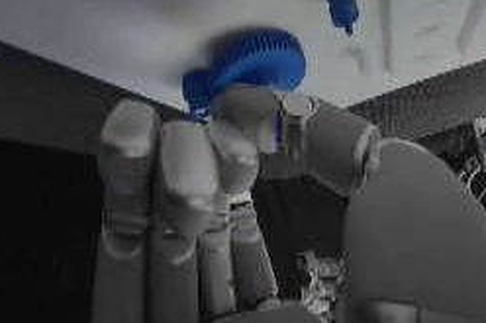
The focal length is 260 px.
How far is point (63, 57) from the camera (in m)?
0.107
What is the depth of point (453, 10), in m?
0.133
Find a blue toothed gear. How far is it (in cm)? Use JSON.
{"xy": [257, 57], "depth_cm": 13.3}
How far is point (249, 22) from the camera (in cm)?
12.8
